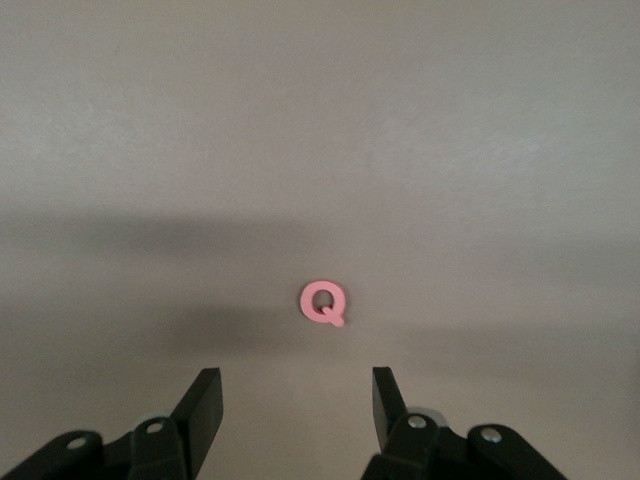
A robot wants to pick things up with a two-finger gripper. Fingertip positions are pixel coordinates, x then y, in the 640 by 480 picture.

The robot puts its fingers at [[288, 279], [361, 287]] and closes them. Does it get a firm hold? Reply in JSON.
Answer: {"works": false, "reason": "slips"}

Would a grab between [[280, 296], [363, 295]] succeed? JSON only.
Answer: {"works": true}

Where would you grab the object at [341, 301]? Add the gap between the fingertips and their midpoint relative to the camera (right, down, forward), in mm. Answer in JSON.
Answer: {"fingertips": [[286, 295], [358, 305]], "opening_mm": 54, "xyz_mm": [0, 44, 288]}

